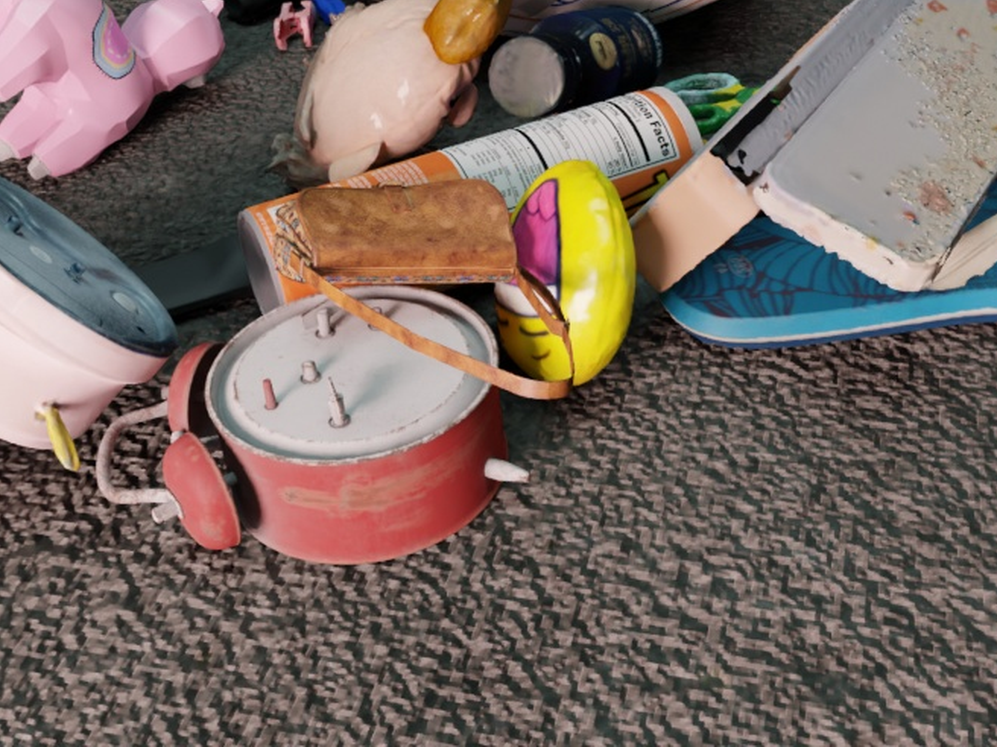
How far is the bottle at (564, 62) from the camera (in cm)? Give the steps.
Opposite edges: (488, 84), (660, 37)
Physical span parallel to the image plane ≈ 9.3 cm
Apparent span = √((660 - 488)² + (84 - 37)²) = 178 px
Focal length ≈ 1390 px
Distance = focal length · physical span / apparent span = 1390 · 9.3 / 178 = 72.6 cm
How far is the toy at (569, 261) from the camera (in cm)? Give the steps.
Opposite edges: (590, 161), (548, 380)
Physical span parallel to the image plane ≈ 9.1 cm
Apparent span = √((590 - 548)² + (380 - 161)²) = 223 px
Distance = focal length · physical span / apparent span = 1390 · 9.1 / 223 = 56.7 cm
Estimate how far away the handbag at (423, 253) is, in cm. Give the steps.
Opposite edges: (275, 236), (572, 369)
Physical span parallel to the image plane ≈ 11.7 cm
Apparent span = √((572 - 275)² + (369 - 236)²) = 325 px
Distance = focal length · physical span / apparent span = 1390 · 11.7 / 325 = 50.0 cm
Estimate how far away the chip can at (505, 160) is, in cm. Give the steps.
Opposite edges: (248, 262), (698, 130)
Physical span parallel to the image plane ≈ 21.7 cm
Apparent span = √((698 - 248)² + (262 - 130)²) = 469 px
Distance = focal length · physical span / apparent span = 1390 · 21.7 / 469 = 64.3 cm
